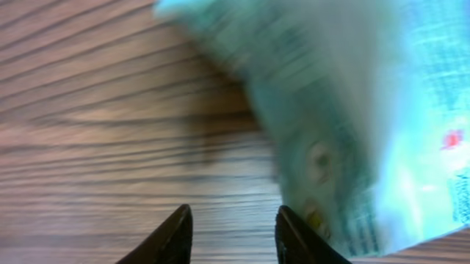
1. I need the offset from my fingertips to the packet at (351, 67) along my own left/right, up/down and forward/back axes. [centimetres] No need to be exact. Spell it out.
right: four centimetres, up: six centimetres, forward: two centimetres
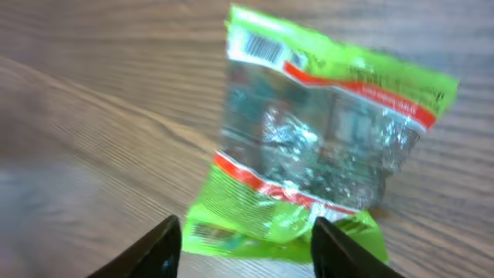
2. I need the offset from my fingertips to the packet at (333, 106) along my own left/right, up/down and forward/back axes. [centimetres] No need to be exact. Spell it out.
right: six centimetres, up: two centimetres, forward: eight centimetres
